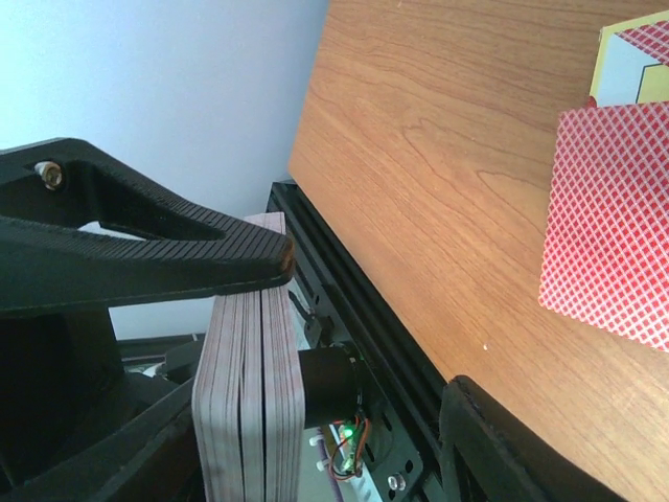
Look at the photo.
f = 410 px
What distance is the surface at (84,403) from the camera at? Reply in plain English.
About 0.137m.
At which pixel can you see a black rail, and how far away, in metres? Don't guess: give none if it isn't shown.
(355,282), 0.365m
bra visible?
No
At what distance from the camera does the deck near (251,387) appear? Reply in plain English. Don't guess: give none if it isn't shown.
Approximately 0.058m.
